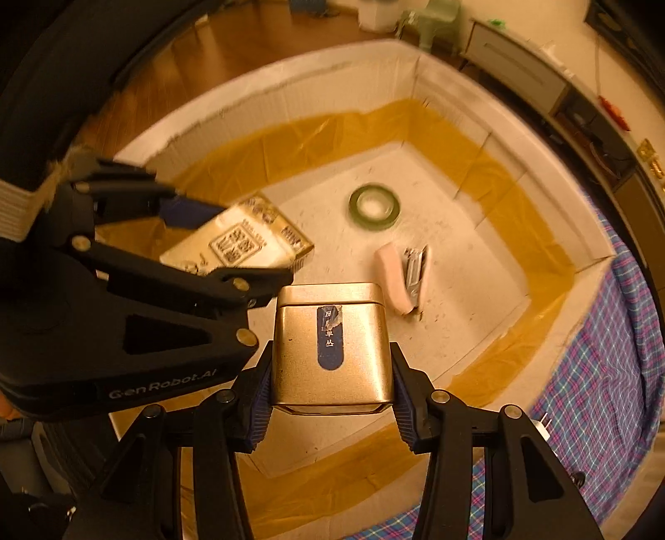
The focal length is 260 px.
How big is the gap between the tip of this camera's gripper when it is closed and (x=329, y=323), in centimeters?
4.1

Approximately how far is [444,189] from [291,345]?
23.0 cm

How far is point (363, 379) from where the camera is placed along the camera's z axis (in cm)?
8.3

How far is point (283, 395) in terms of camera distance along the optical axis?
0.264 ft

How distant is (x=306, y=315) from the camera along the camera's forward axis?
0.312 ft

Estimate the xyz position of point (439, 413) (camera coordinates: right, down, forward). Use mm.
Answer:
(32, 41, 63)

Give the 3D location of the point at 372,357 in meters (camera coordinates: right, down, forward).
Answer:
(0.014, 0.029, 0.086)

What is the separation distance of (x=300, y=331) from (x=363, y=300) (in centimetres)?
2.7

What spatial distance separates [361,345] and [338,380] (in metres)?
0.015

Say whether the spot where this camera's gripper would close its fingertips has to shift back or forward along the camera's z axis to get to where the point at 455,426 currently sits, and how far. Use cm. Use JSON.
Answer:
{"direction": "back", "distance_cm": 7.4}

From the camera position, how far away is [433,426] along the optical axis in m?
0.061

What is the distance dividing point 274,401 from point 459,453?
0.205ft

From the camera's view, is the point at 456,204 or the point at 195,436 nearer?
the point at 195,436

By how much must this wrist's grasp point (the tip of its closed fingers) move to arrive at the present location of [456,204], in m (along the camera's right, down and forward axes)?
(0.126, -0.111, 0.106)

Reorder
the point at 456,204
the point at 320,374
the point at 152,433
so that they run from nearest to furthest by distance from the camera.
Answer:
the point at 152,433, the point at 320,374, the point at 456,204

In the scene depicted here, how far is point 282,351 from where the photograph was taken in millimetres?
88

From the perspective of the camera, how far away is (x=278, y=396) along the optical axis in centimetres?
8.1

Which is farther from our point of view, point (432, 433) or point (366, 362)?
point (366, 362)

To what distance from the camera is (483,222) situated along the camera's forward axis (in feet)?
0.730

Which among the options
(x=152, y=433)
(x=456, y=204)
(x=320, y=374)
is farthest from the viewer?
(x=456, y=204)

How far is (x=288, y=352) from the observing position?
88 millimetres

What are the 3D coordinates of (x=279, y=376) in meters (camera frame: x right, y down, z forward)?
(-0.019, 0.035, 0.084)

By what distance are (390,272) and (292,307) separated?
11.2cm

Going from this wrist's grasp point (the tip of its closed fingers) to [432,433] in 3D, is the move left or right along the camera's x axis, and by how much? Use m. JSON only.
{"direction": "right", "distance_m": 0.027}

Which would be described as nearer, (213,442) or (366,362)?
(213,442)

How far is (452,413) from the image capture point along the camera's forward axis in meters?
0.061
